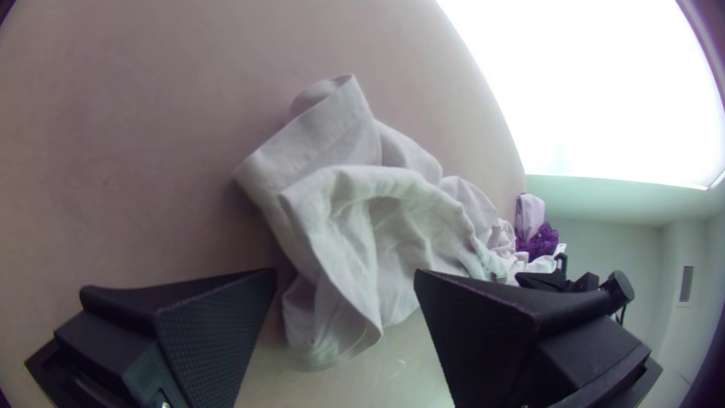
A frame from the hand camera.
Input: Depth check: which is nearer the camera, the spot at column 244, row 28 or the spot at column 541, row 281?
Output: The spot at column 244, row 28
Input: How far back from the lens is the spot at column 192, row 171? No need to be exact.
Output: 11 cm
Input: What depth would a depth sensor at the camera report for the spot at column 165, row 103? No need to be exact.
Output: 9 cm
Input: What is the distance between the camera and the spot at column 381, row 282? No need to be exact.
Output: 16 cm
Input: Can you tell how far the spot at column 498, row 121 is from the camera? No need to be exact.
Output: 47 cm
